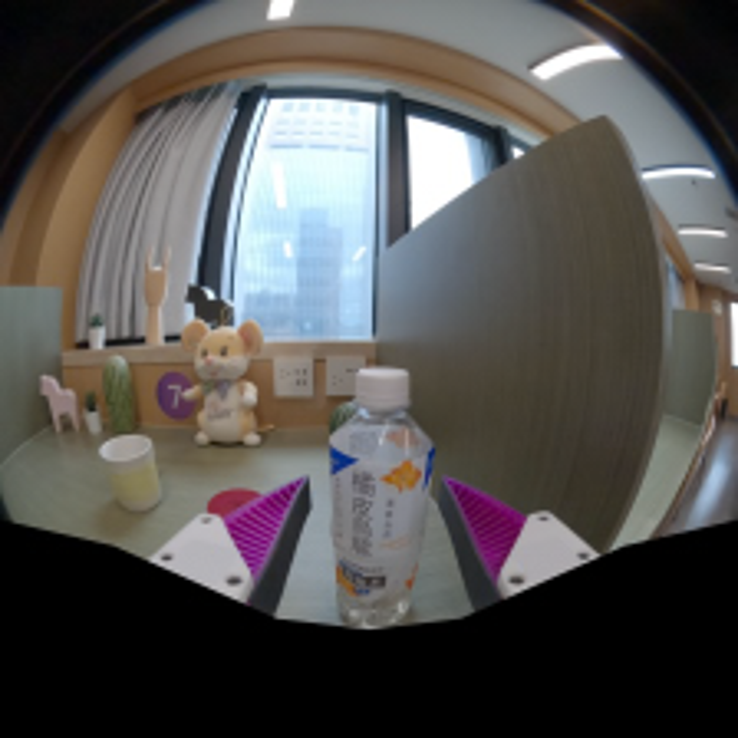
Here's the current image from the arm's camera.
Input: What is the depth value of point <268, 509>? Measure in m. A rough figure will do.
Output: 0.11 m
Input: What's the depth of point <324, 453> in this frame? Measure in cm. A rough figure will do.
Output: 55 cm
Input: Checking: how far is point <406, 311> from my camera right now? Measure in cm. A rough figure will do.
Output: 48 cm
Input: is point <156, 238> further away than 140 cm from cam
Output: Nope
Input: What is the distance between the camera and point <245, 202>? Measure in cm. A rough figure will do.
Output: 110 cm
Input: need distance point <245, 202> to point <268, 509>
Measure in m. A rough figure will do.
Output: 1.41 m
